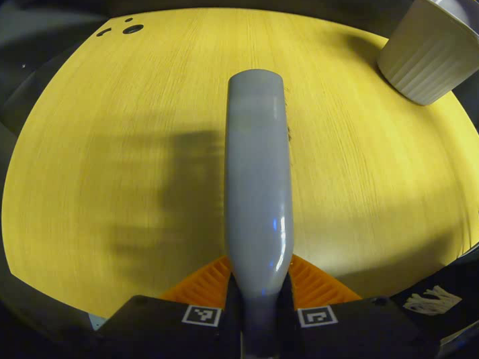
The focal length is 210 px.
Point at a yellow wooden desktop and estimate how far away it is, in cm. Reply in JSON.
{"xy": [114, 166], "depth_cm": 22.6}
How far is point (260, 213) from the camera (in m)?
0.108
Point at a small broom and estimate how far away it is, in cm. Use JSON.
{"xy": [258, 180], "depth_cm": 11.4}
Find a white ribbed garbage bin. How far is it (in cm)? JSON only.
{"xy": [426, 56], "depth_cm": 27.1}
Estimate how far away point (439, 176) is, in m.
0.304
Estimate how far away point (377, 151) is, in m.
0.305
